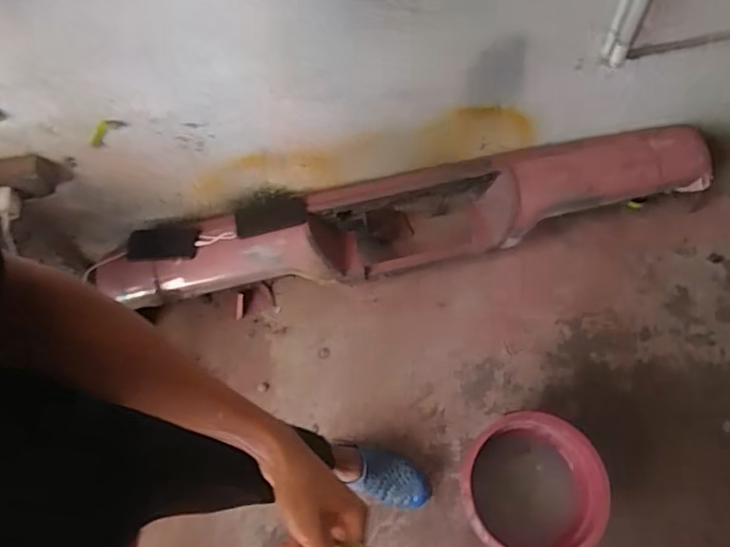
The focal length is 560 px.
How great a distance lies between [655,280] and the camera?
1574 millimetres

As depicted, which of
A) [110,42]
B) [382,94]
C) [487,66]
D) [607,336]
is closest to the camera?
[110,42]

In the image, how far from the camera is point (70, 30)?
865 millimetres

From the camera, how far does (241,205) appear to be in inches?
54.88

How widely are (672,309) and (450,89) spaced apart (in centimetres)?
82.5

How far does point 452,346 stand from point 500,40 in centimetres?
73.6

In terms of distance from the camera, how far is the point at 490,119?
133.8 centimetres

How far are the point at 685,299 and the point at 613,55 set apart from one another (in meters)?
0.707

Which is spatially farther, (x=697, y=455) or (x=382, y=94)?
(x=697, y=455)

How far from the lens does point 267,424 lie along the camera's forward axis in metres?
0.493

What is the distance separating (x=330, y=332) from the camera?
147.7 centimetres

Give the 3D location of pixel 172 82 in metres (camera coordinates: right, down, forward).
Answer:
(-0.344, -0.342, 1.010)

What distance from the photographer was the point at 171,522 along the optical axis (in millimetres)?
1286

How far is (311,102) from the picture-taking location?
1139 millimetres

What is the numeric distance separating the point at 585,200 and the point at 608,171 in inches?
4.61

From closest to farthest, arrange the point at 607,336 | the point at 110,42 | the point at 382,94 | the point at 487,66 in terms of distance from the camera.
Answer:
1. the point at 110,42
2. the point at 382,94
3. the point at 487,66
4. the point at 607,336

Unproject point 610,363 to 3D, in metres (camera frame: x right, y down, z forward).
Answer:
(0.627, 0.229, 1.406)

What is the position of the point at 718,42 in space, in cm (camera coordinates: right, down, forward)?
(79.2, -51.8, 122.2)

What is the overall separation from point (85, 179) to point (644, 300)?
1378 millimetres

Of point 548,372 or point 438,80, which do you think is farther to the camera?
point 548,372

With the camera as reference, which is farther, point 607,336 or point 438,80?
point 607,336

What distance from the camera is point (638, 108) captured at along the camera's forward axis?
1.377 metres

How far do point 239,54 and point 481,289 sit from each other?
852 millimetres
